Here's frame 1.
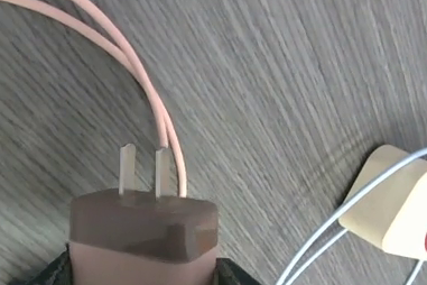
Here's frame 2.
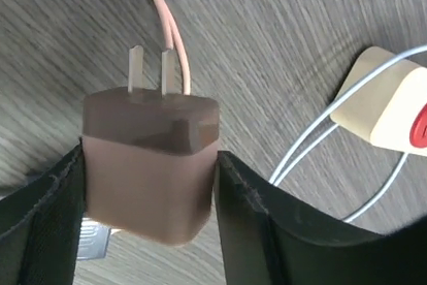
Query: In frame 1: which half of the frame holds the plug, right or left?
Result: left
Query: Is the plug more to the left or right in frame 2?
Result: left
